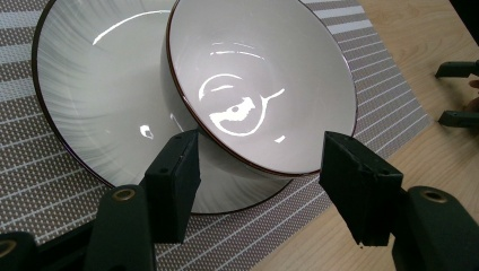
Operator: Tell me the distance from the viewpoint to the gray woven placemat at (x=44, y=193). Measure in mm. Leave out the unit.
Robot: 128
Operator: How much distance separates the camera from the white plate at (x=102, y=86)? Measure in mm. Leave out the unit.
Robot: 152
